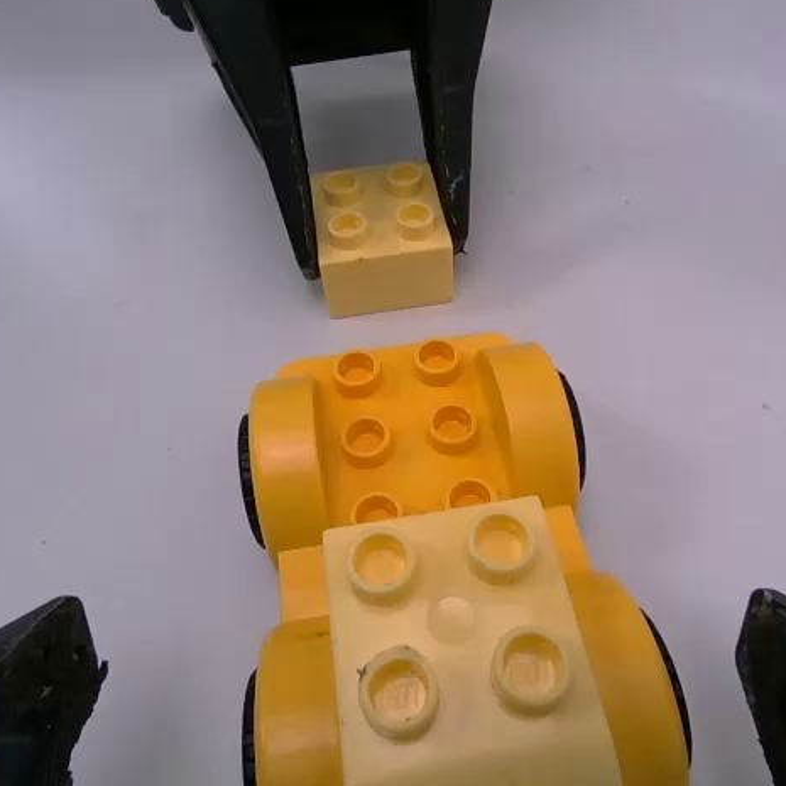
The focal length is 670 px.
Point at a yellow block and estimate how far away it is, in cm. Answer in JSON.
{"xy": [364, 435], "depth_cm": 12.5}
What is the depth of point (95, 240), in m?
0.19
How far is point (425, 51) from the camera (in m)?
0.16
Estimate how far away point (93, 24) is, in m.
0.28
